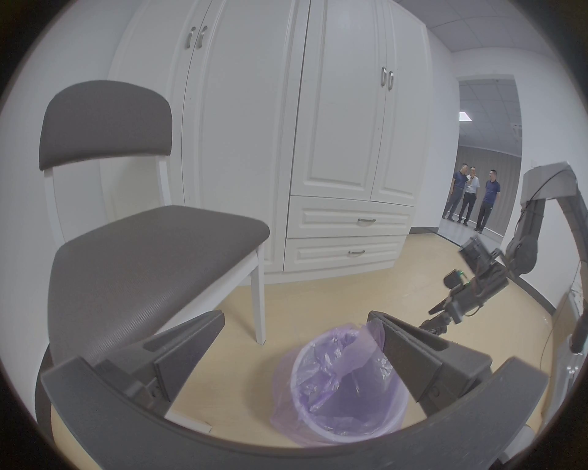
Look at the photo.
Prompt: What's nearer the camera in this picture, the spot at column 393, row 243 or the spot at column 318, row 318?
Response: The nearer to the camera, of the spot at column 393, row 243 and the spot at column 318, row 318, is the spot at column 318, row 318.

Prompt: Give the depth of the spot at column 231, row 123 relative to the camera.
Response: The depth of the spot at column 231, row 123 is 446 mm.

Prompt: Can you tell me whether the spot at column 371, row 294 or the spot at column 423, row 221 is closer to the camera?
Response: Looking at the spot at column 371, row 294 and the spot at column 423, row 221, what sits nearer the lens is the spot at column 371, row 294.

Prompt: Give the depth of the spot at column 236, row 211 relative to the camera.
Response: In this image, the depth of the spot at column 236, row 211 is roughly 586 mm.

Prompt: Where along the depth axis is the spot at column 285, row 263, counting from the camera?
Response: The picture puts the spot at column 285, row 263 at a depth of 741 mm.

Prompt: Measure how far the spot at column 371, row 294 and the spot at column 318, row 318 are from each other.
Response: distance from the spot at column 371, row 294 to the spot at column 318, row 318 is roughly 343 mm

